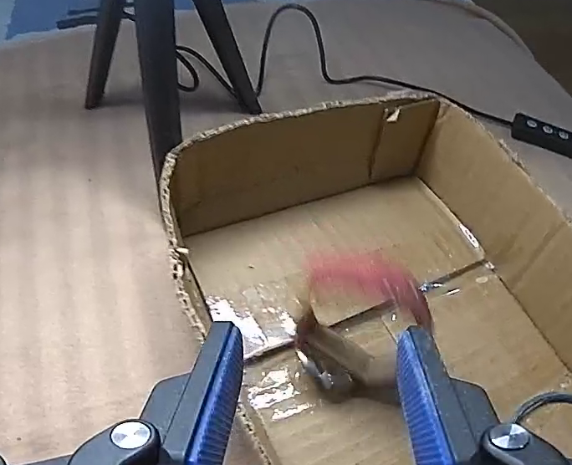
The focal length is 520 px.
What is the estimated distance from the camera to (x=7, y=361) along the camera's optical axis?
0.218 metres

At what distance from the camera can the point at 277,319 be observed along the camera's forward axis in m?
0.244

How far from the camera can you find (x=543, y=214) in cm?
23.7

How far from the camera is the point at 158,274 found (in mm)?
261

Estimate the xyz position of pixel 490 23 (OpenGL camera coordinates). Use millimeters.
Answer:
(221, 226, -497)

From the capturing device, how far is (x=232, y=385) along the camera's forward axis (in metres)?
0.103

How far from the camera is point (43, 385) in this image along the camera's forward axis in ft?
0.704

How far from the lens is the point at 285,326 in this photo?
242 millimetres

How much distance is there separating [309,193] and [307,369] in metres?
0.105

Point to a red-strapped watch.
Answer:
(357, 316)

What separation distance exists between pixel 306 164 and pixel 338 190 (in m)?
0.033

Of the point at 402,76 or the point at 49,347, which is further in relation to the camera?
the point at 402,76

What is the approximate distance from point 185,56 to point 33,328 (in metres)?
0.246

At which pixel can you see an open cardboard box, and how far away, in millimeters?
[565, 282], 232 millimeters

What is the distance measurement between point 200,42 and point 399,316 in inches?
11.06

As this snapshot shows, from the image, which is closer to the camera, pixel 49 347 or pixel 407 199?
pixel 49 347

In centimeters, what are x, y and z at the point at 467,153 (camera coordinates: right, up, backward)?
(10.2, 4.4, -27.6)

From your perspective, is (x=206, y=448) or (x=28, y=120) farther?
(x=28, y=120)

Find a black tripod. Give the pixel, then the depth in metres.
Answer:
[148, 15], 0.229 metres

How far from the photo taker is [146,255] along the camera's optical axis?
0.268 metres
